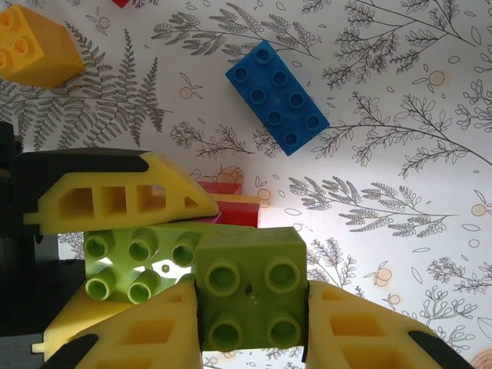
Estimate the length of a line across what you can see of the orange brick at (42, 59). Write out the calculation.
True size ≈ 4.4 cm
Opposite edges: (42, 16), (42, 87)
Apparent size = 87 − 16 = 71 px
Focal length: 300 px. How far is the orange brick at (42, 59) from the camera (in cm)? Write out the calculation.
Depth = focal length × true size ÷ apparent size = 300 × 4.4 ÷ 71 = 18.6 cm
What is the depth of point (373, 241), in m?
0.20
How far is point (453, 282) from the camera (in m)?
0.20
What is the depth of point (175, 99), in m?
0.20
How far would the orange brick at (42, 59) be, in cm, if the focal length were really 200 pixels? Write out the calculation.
Depth = focal length × true size ÷ apparent size = 200 × 4.4 ÷ 71 = 12.4 cm
